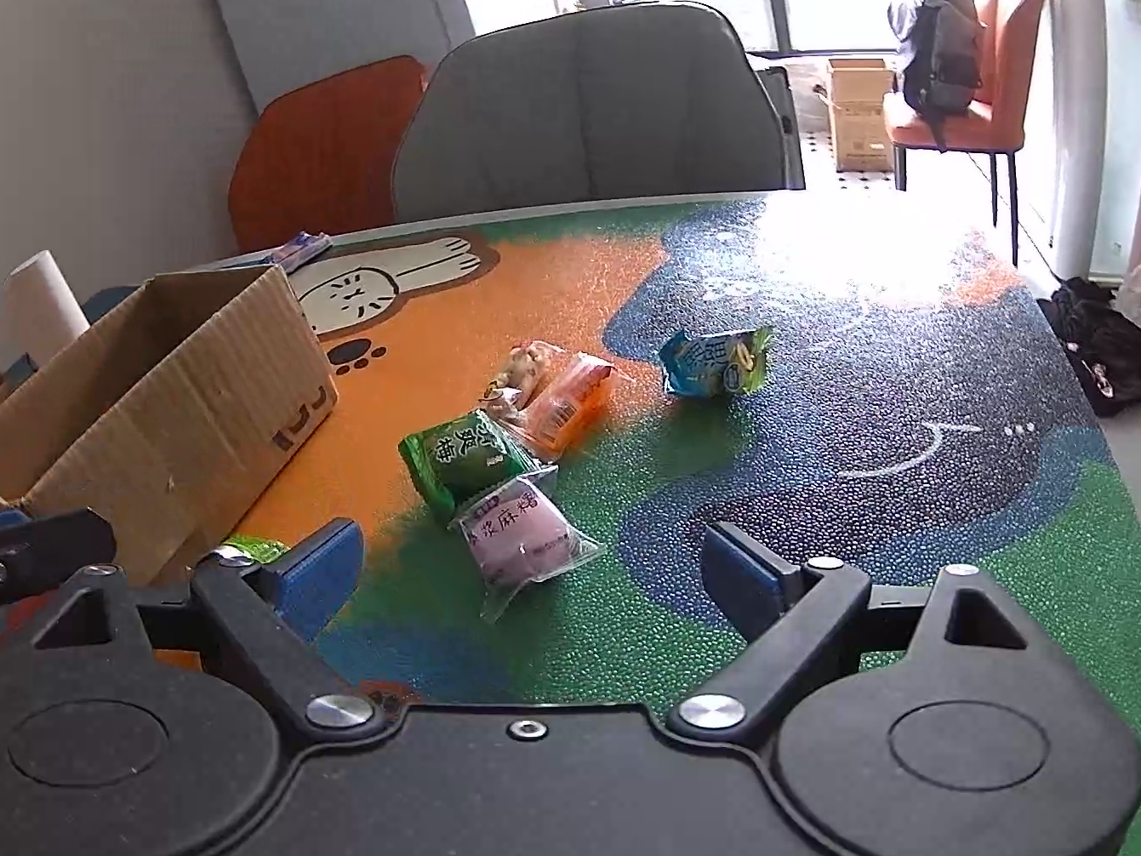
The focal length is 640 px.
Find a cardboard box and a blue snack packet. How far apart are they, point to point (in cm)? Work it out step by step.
Cardboard box: pixel (166, 419), depth ≈ 27.5 cm
Blue snack packet: pixel (710, 365), depth ≈ 30.0 cm
Gap across the image ≈ 26.7 cm
Depth gap = 30.0 − 27.5 = 2.5 cm
Distance = √(gap across the image² + depth gap²) = √(26.7² + 2.5²) = 26.8 cm
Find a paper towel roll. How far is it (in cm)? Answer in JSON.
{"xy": [42, 311], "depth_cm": 51.3}
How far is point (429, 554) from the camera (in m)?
0.275
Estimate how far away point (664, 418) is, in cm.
30.9
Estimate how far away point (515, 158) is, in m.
0.762
